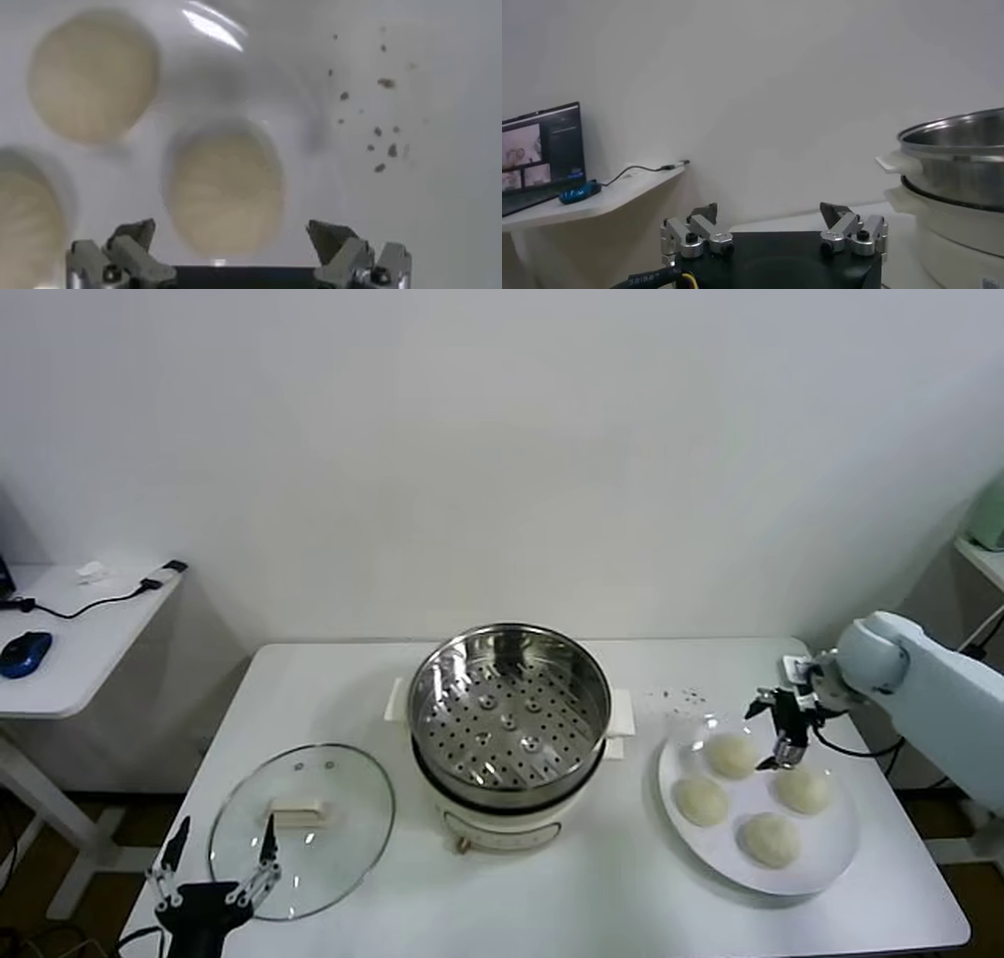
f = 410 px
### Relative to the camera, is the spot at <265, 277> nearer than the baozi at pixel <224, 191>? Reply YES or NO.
YES

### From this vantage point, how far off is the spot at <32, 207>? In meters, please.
0.255 m

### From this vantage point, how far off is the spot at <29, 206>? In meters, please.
0.255 m

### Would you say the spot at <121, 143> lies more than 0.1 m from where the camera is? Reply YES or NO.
YES

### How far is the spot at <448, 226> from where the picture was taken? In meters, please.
0.331 m

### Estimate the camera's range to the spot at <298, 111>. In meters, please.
0.295 m

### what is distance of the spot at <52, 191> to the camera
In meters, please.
0.259 m

